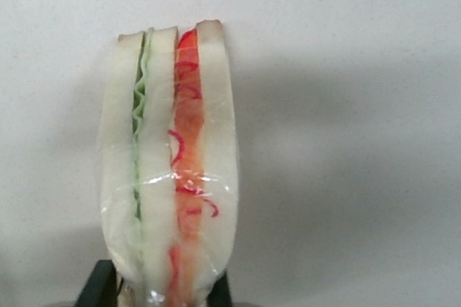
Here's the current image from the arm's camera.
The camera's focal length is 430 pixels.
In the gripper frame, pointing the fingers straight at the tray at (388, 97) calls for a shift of 10.5 cm right and 6.8 cm up.
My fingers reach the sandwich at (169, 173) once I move 0.4 cm right, 4.7 cm up and 1.6 cm back.
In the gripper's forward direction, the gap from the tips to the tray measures 5.0 cm.
